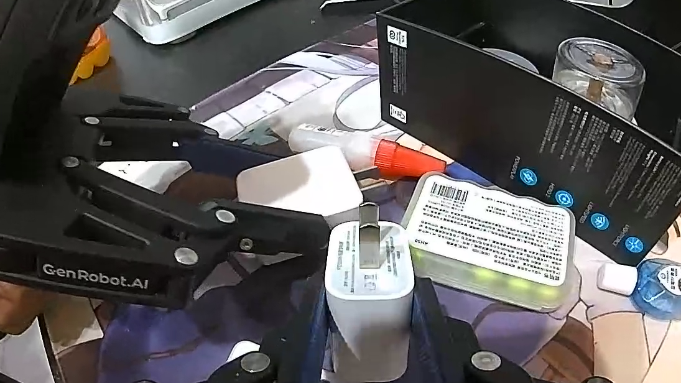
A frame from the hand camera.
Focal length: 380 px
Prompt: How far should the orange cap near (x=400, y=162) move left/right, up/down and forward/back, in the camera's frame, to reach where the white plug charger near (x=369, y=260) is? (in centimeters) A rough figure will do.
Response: left by 2 centimeters, down by 4 centimeters, back by 8 centimeters

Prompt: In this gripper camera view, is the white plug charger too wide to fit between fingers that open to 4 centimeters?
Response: no

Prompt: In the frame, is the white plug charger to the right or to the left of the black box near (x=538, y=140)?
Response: left

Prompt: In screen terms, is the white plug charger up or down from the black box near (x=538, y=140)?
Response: down

